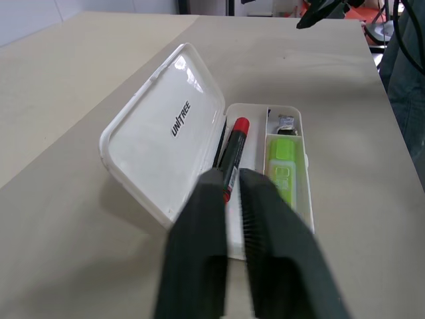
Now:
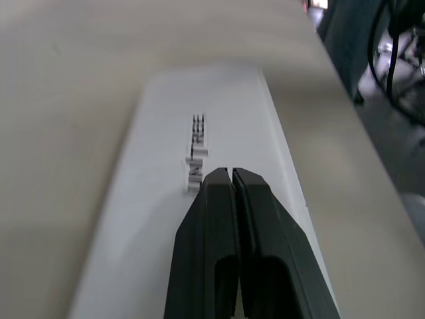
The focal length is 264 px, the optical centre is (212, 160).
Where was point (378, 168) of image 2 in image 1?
[404, 160]
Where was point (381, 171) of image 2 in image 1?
[406, 162]
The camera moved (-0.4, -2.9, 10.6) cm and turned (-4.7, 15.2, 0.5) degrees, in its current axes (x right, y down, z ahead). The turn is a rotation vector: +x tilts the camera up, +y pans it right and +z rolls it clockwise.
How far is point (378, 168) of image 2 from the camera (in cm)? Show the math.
Match in image 1: (404, 160)
Lens distortion: small
With the camera's turn undone = (404, 160) rotated by (4.7, -15.2, -0.5) degrees = (313, 138)
Shift in x = 313 - 378 = -65 px
Pixels from centre = 313 - 212 = 101 px
Depth = (focal length * move right - pixels from centre * move ahead) / shift = (264 * (-0.4) - 101 * 10.6) / (-65) = (-105.6 - 1070.6) / (-65) = -1176.2 / (-65) = 18.1 cm
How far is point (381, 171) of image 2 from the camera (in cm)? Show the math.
Match in image 1: (406, 162)
Lens distortion: too large to triangulate
Estimated depth ~ 18.5 cm
